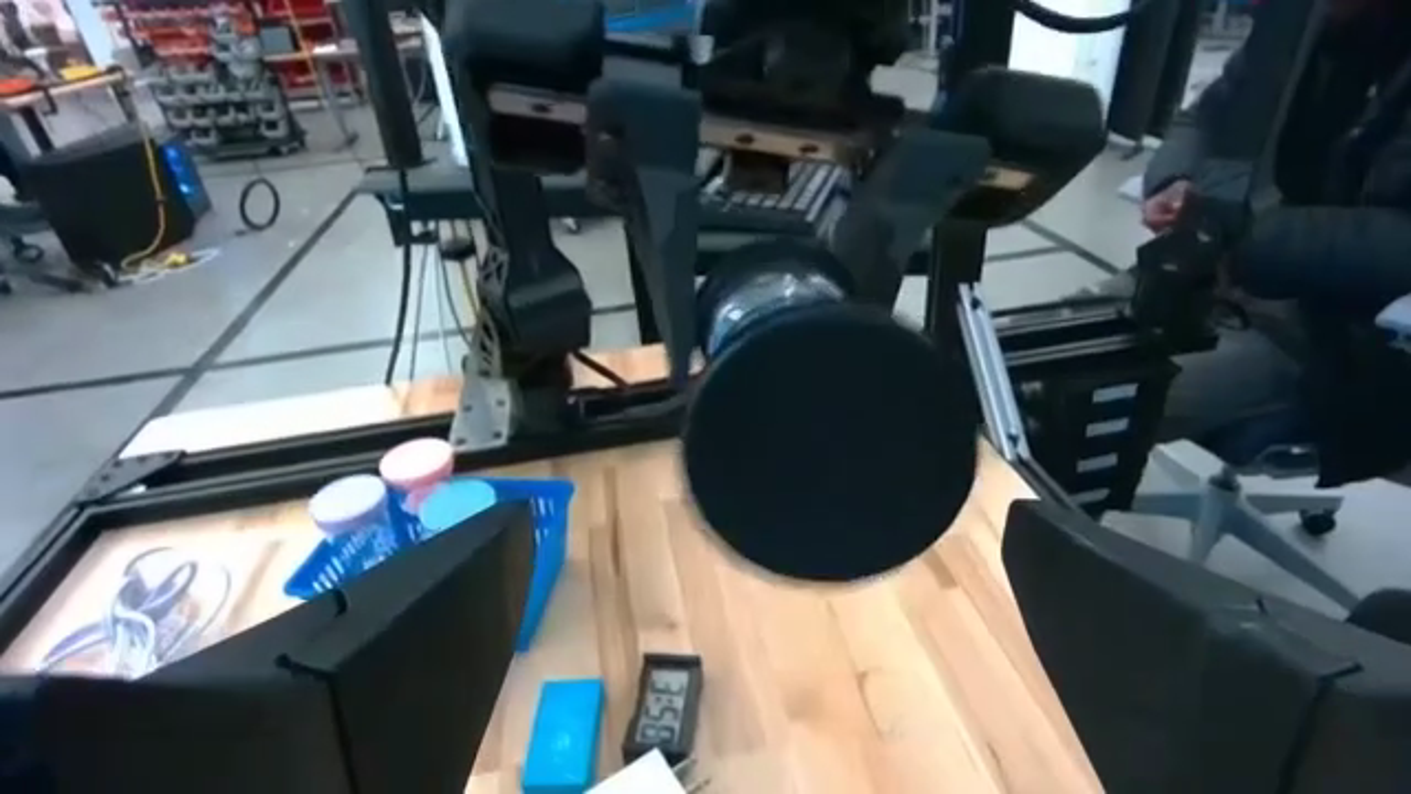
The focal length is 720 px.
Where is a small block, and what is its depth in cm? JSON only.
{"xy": [561, 759], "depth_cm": 36.3}
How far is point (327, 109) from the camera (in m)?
4.976
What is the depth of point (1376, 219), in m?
0.928
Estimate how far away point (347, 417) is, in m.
0.670
